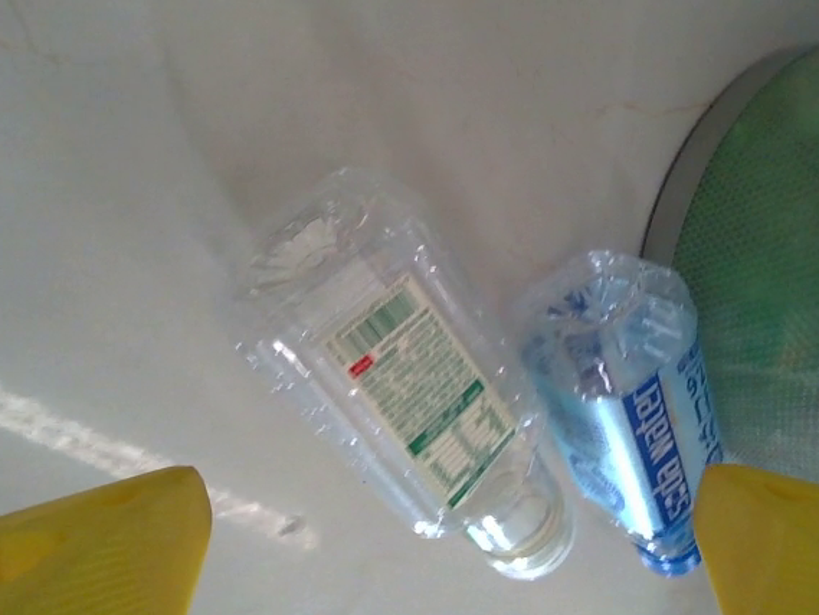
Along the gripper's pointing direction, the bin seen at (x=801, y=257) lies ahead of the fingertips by 0.111 m.
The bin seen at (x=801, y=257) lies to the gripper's right.
